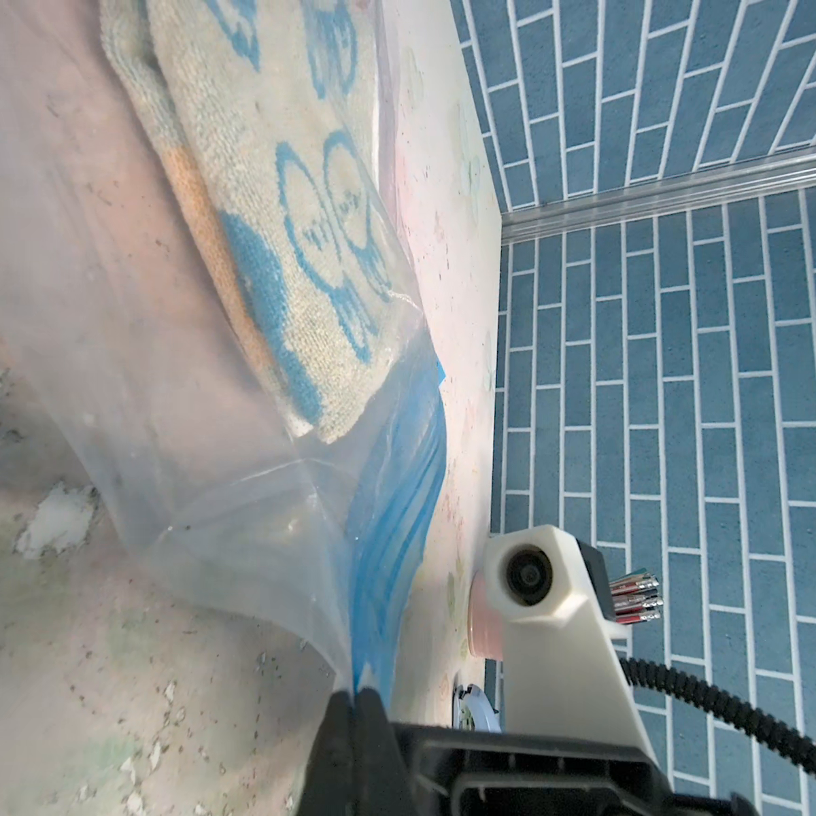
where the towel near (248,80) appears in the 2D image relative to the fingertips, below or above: above
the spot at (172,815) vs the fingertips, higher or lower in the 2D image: lower
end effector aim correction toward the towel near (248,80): left 36 millimeters / up 119 millimeters
